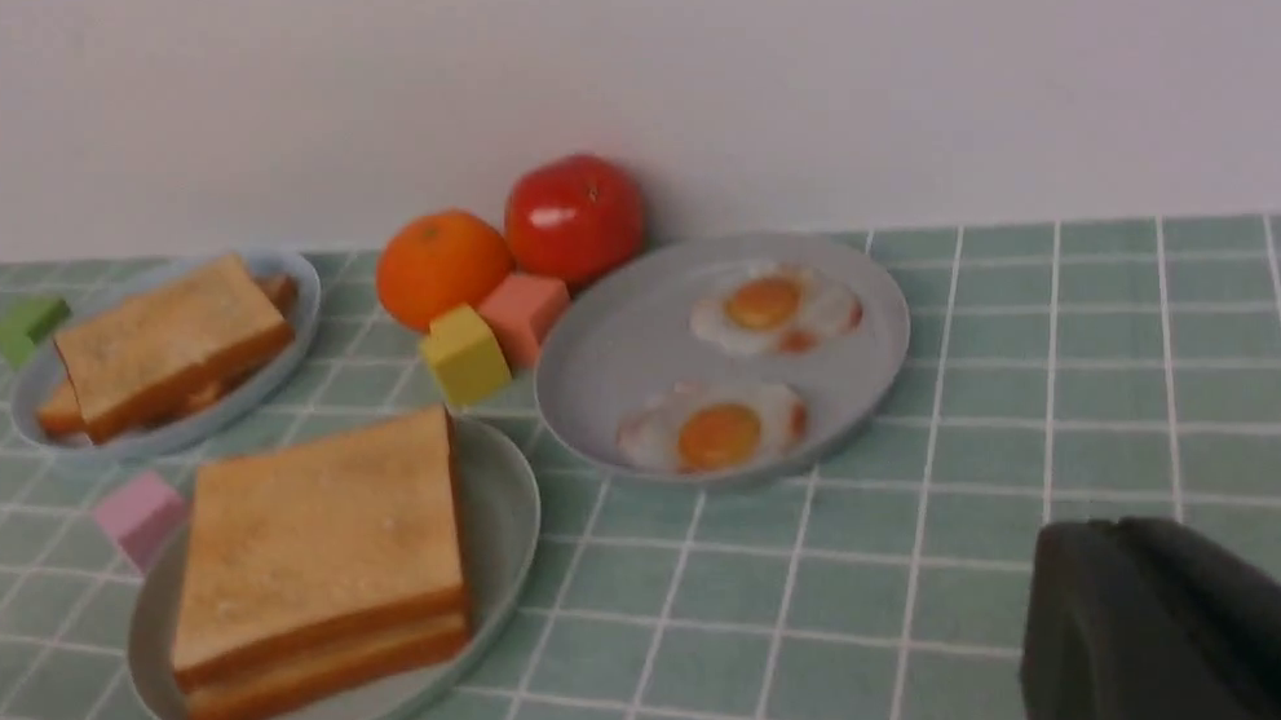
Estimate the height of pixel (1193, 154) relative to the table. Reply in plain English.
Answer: Its height is 0.036 metres.
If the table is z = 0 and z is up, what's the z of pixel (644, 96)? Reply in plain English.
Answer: Its height is 0.097 metres.
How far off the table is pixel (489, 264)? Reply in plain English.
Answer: It's 0.044 metres up.
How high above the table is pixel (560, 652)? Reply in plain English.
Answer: It's 0.000 metres up.
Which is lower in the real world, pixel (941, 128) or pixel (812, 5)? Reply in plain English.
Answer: Pixel (941, 128) is lower.
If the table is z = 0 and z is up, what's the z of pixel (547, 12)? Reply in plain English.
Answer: Its height is 0.151 metres.
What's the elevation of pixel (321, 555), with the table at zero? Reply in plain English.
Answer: Its height is 0.047 metres.
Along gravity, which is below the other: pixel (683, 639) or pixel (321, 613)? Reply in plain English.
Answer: Pixel (683, 639) is lower.
